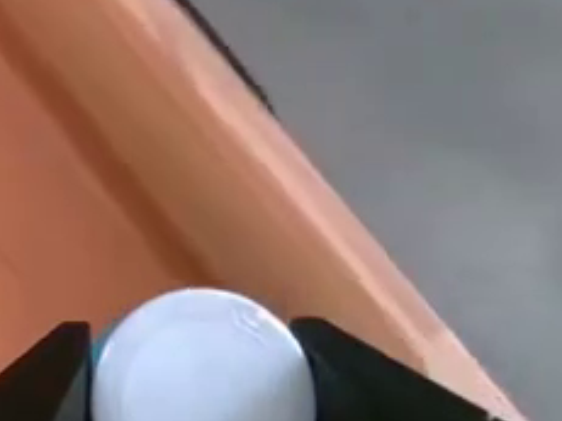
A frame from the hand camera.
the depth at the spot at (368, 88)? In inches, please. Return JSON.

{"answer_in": 48.2}

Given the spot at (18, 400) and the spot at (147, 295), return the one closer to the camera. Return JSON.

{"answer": "spot at (18, 400)"}

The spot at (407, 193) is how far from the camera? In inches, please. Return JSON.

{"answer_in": 46.8}

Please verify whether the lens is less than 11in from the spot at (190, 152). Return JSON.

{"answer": true}

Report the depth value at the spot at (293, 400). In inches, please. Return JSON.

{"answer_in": 3.7}

